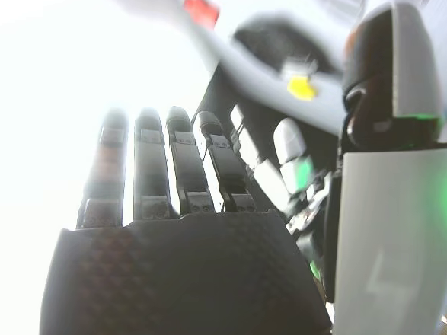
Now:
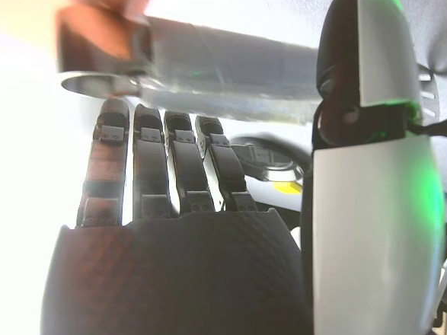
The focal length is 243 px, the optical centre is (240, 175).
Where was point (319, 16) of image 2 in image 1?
out of view
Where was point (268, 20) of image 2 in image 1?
out of view
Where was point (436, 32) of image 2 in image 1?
out of view
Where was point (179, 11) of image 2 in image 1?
out of view
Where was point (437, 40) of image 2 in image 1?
out of view
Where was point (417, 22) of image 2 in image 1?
out of view
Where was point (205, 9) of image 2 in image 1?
out of view
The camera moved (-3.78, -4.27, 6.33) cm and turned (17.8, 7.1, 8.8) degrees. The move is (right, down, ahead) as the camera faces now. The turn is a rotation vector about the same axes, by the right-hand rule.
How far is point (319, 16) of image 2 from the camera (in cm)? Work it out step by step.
In image 1: out of view, so can't triangulate
Estimated depth ≈ 16.2 cm
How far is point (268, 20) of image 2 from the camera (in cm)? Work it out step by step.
In image 1: out of view, so can't triangulate
Estimated depth ≈ 17.5 cm
